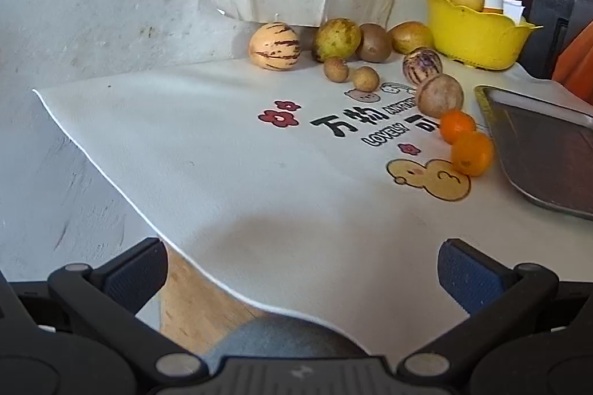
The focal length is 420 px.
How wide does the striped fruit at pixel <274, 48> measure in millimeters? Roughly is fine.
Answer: 52 mm
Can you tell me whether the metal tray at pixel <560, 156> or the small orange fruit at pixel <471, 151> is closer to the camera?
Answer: the small orange fruit
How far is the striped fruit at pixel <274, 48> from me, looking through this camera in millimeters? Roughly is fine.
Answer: 419 mm
